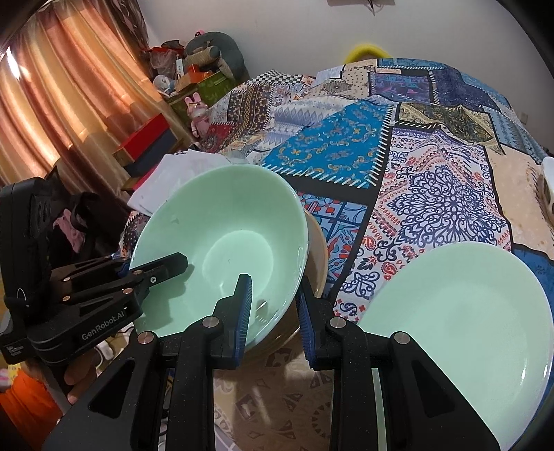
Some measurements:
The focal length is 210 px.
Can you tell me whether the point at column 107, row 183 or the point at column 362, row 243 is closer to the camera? The point at column 362, row 243
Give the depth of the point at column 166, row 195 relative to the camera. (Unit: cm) About 61.0 centimeters
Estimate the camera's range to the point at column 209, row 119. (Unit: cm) About 81.9 centimeters
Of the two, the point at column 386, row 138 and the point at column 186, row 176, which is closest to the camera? The point at column 386, row 138
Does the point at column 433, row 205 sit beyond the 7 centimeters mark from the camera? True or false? True
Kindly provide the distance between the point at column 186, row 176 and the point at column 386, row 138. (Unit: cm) About 56.9 centimeters
